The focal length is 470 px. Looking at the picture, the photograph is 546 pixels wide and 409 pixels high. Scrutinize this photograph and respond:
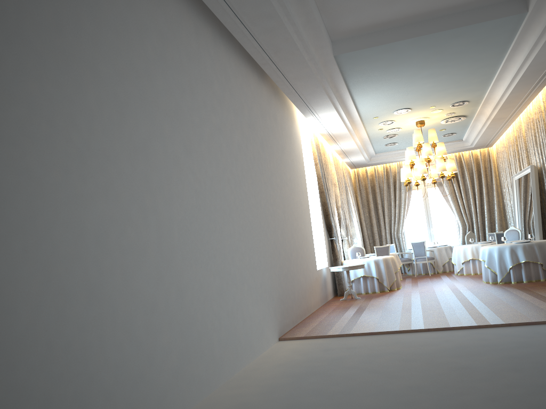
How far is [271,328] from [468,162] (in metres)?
12.9

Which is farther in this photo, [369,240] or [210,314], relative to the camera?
[369,240]

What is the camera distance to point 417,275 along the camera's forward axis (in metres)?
15.4

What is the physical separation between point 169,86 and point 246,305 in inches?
109

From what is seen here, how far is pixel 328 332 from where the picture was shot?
6.86 metres

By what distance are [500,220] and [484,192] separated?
1.11 m

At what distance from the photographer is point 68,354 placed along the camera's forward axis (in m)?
2.81

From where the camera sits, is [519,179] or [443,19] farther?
[519,179]

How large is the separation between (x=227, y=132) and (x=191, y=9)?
4.88 ft

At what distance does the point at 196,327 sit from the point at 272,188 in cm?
361

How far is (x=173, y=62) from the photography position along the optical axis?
4764 millimetres

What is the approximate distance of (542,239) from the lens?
1116cm

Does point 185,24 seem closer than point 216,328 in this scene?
No

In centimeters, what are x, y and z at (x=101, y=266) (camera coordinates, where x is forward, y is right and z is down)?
(322, -117, 42)

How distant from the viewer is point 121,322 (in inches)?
132

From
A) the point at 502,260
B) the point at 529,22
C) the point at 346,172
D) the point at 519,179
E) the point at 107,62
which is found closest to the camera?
the point at 107,62

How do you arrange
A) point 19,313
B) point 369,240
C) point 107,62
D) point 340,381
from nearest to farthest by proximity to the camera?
point 19,313
point 107,62
point 340,381
point 369,240

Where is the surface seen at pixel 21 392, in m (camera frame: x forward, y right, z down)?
(2.45, -1.31, 0.98)

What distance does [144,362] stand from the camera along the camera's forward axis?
11.7 ft

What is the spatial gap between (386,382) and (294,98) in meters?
5.87

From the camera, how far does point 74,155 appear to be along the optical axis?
3.11 meters

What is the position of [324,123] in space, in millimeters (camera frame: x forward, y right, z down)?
(10862, 1194, -1868)

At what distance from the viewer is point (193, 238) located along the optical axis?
4637 mm
